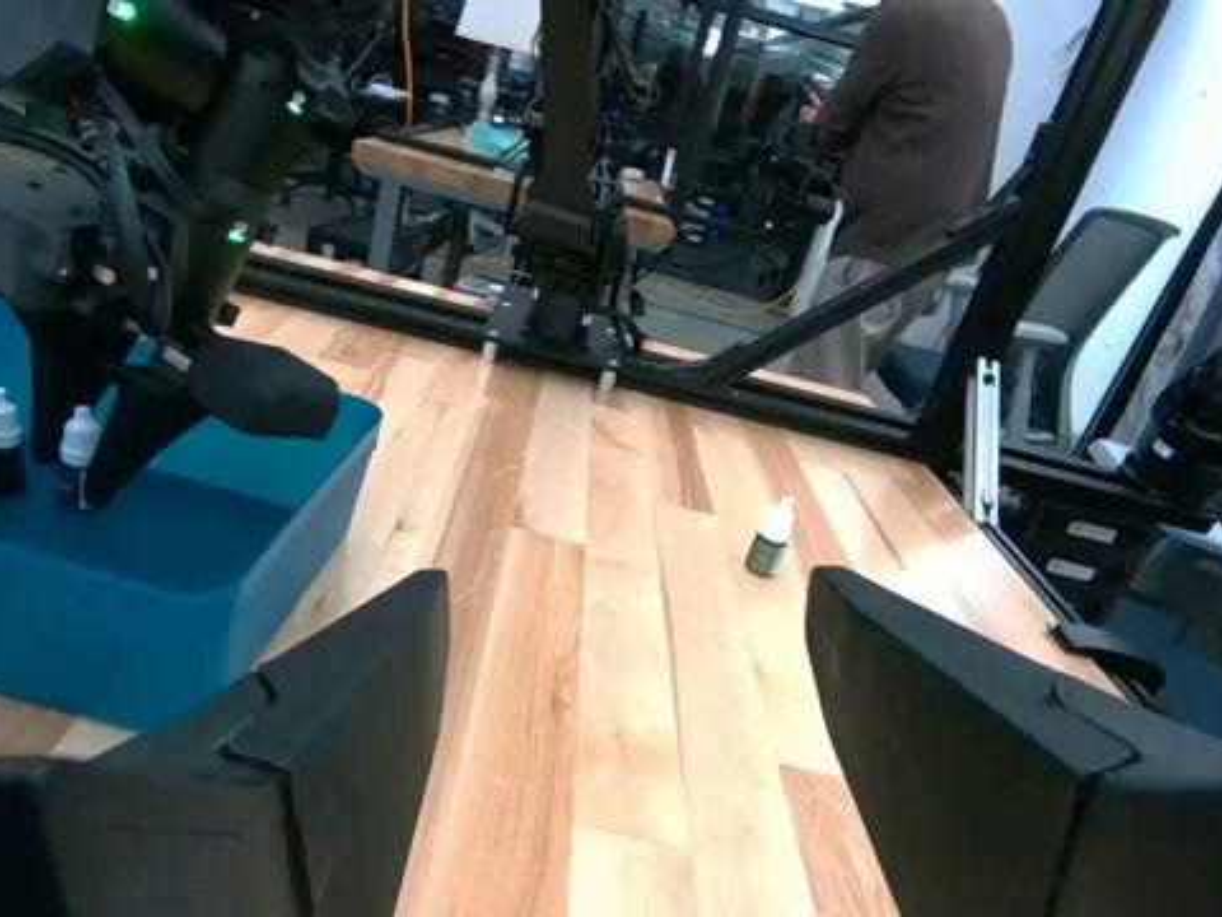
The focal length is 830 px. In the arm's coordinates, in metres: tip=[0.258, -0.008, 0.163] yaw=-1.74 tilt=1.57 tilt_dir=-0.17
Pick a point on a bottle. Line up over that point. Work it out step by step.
Bottle: pixel (772, 538)
Where the gripper would land: below the image
Offset right in the image ≈ 0.148 m
Offset up in the image ≈ 0.344 m
Image right, in the arm's axes = (cos(yaw), sin(yaw)) = (cos(-1.74), sin(-1.74)) = (-0.168, -0.986)
Image up, in the arm's axes = (-sin(yaw), cos(yaw)) = (0.986, -0.168)
Move = offset right × image right + offset up × image up = 0.148 × (-0.168, -0.986) + 0.344 × (0.986, -0.168) = (0.314, -0.204) m
New position = tip + move = (0.258, -0.008) + (0.314, -0.204) = (0.572, -0.212) m
Distance to move = √(0.314² + (-0.204)²) = 0.374 m
Lined up before moving (within 0.02 m)? 0.374 ≥ 0.02, so no
